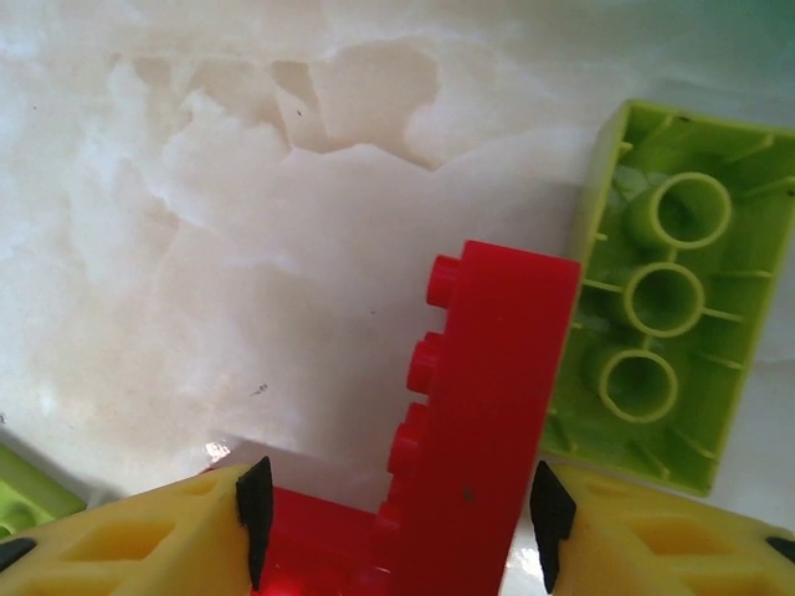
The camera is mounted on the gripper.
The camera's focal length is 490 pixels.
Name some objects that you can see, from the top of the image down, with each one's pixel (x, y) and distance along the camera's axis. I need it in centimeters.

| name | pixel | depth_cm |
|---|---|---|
| green toy brick | [681, 236] | 9.5 |
| green toy brick | [29, 498] | 12.3 |

